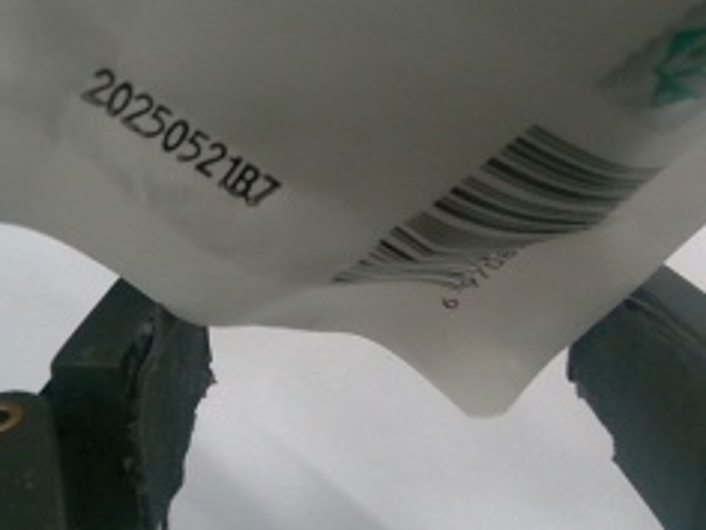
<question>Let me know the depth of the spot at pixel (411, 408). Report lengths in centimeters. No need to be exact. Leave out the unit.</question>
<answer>17</answer>
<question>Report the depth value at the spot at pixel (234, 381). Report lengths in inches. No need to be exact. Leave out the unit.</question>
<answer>7</answer>
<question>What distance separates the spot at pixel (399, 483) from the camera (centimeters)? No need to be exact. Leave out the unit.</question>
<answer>15</answer>
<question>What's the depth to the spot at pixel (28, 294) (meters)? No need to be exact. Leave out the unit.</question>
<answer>0.18</answer>
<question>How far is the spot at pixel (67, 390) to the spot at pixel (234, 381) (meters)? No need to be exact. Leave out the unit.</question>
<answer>0.10</answer>
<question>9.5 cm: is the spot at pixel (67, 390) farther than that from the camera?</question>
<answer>No.</answer>
